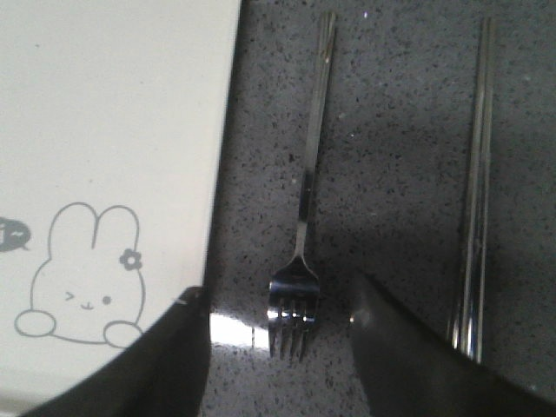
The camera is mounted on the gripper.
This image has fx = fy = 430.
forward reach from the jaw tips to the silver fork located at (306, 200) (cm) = 11.2
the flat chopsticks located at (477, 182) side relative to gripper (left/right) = right
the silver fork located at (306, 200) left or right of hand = right
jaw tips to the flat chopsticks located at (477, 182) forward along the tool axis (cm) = 11.4
